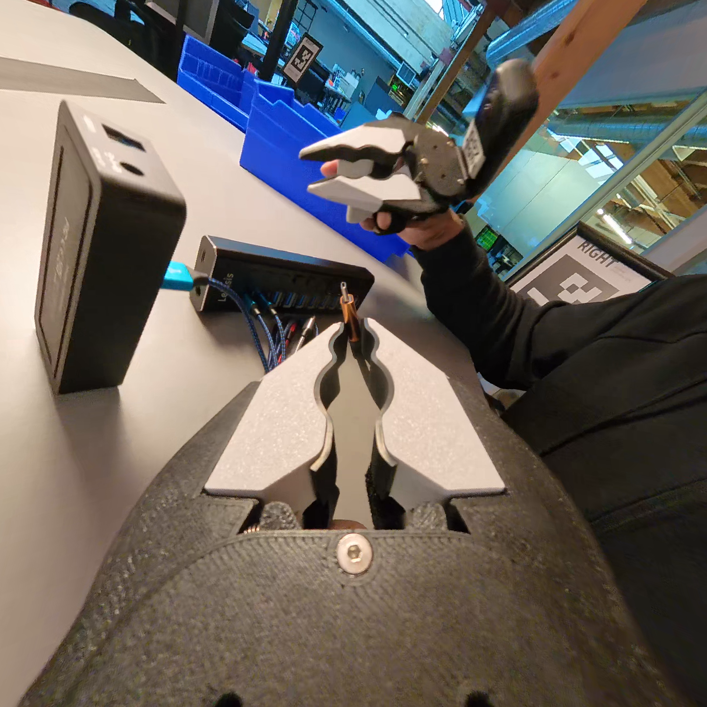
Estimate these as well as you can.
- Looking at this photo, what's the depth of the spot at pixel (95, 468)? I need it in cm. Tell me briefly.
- Somewhere near 12.6 cm.
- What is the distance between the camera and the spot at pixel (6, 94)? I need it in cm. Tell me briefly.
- It's 24.8 cm away.
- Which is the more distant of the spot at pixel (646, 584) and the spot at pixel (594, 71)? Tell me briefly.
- That would be the spot at pixel (594, 71).
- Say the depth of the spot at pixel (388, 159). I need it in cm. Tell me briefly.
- Around 28.0 cm.
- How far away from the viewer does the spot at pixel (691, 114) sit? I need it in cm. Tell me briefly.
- I'd say 211.3 cm.
